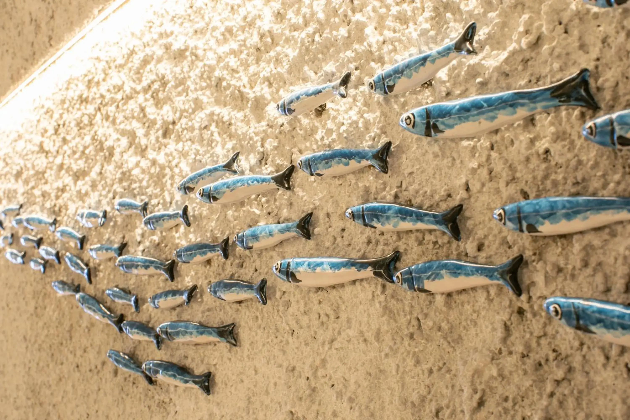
1. Estimate, in the real 3D scene, the distance from the spot at (x=508, y=104) to the ceramic fish sculpture located at (x=496, y=108).
[1] 24 millimeters
[2] 11 millimeters
2
2. How far away does the ceramic fish sculpture located at (x=496, y=108) sit from the point where this was shot?
[1] 121 millimeters
[2] 668 millimeters
[3] 214 millimeters
[4] 378 millimeters
2
3. how far away is the spot at (x=508, y=104) from the camera in this shot
[1] 663 millimeters
[2] 69 millimeters
[3] 312 millimeters
[4] 147 millimeters
1
4. How far back from the lens is the spot at (x=413, y=250)?
[1] 755 millimeters
[2] 369 millimeters
1
